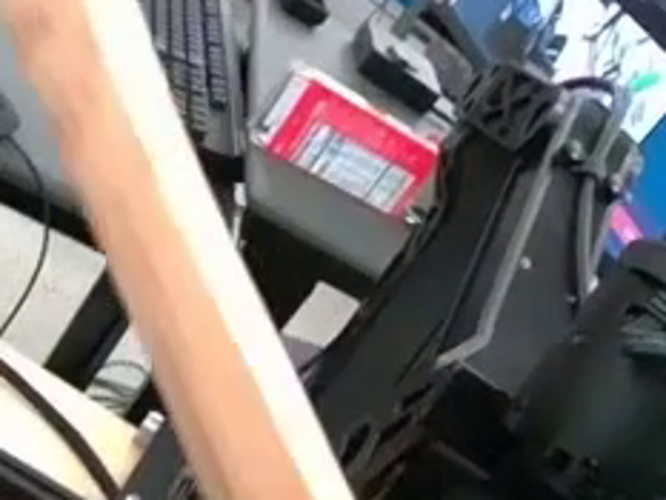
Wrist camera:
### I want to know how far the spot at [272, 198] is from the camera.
Approximately 830mm.

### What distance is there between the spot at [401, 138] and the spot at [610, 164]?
My estimate is 514mm.

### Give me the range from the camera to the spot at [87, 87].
Depth: 83mm.

